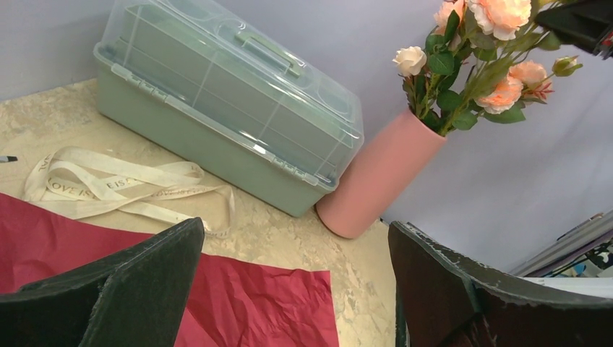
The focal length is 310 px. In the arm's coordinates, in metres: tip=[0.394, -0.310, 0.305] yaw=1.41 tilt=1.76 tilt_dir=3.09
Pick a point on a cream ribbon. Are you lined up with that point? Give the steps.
Cream ribbon: at (90, 198)
Going straight down, the gripper lands: below the image
Offset right in the image ≈ -0.169 m
Offset up in the image ≈ 0.204 m
Image right, in the arm's axes = (cos(yaw), sin(yaw)) = (cos(1.41), sin(1.41)) = (0.160, 0.987)
Image up, in the arm's axes = (-sin(yaw), cos(yaw)) = (-0.987, 0.160)
Move = offset right × image right + offset up × image up = -0.169 × (0.160, 0.987) + 0.204 × (-0.987, 0.160) = (-0.228, -0.134) m
Goal = tip + move = (0.394, -0.310) + (-0.228, -0.134) = (0.166, -0.444) m
Length of the move = √((-0.228)² + (-0.134)²) = 0.264 m
Lined up (within 0.02 m)? 0.264 ≥ 0.02, so no
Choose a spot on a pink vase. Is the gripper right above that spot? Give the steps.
Pink vase: at (390, 160)
Going straight down, the gripper lands: below the image
Offset right in the image ≈ 0.218 m
Offset up in the image ≈ 0.346 m
Image right, in the arm's axes = (cos(yaw), sin(yaw)) = (cos(1.41), sin(1.41)) = (0.160, 0.987)
Image up, in the arm's axes = (-sin(yaw), cos(yaw)) = (-0.987, 0.160)
Move = offset right × image right + offset up × image up = 0.218 × (0.160, 0.987) + 0.346 × (-0.987, 0.160) = (-0.307, 0.271) m
Goal = tip + move = (0.394, -0.310) + (-0.307, 0.271) = (0.087, -0.039) m
Length of the move = √((-0.307)² + 0.271²) = 0.409 m
Lined up (within 0.02 m)? 0.409 ≥ 0.02, so no
